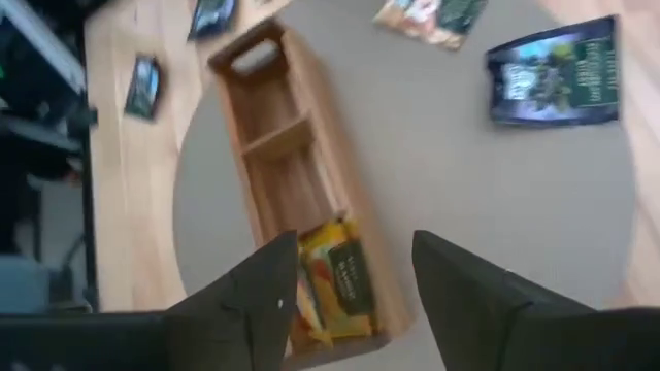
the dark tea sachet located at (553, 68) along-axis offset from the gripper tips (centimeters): 13.3
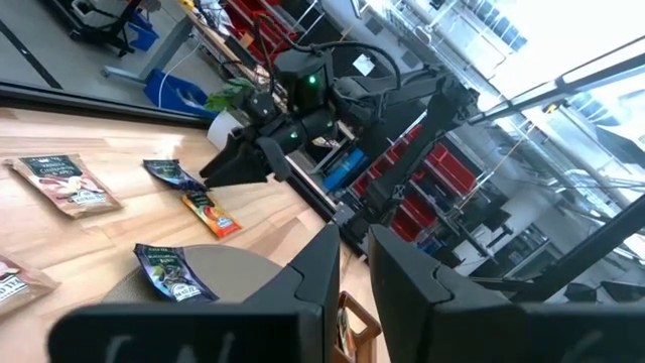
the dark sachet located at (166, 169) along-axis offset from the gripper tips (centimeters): 31.7
